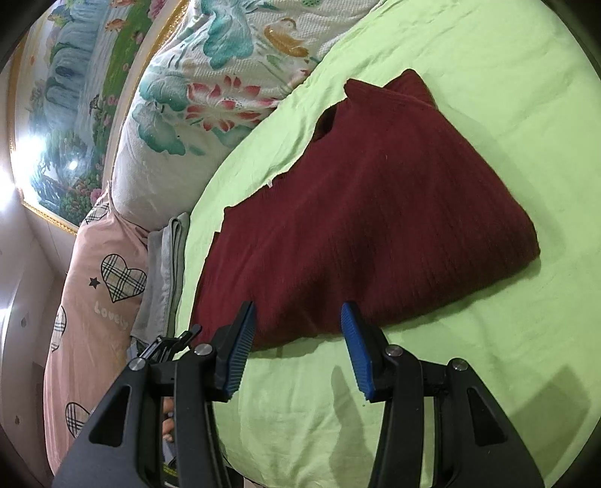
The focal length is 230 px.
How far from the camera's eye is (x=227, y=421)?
0.771 feet

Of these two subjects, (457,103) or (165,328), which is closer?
(457,103)

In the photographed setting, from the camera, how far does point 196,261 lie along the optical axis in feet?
1.872

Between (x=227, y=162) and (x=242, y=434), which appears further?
(x=227, y=162)

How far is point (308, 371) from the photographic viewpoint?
0.180m

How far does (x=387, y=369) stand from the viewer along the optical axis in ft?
0.232

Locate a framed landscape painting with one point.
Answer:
(68, 94)

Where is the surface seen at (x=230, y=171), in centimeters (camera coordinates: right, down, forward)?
(-17.3, -19.3, 54.9)

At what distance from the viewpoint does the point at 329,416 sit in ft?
0.471

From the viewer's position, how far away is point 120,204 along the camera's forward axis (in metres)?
0.698

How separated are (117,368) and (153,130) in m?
0.720

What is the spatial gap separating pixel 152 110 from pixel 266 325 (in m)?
0.612

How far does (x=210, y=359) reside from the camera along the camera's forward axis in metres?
0.073

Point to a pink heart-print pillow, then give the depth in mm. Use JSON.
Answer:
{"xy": [101, 293], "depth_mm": 563}

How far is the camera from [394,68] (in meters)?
0.210

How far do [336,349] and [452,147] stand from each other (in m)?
0.163

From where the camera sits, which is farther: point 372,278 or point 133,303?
point 133,303

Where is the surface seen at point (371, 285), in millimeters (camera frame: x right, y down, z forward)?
(45, 23, 136)

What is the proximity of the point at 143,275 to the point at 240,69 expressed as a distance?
2.602ft

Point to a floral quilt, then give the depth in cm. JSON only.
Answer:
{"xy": [210, 75], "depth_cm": 41.2}
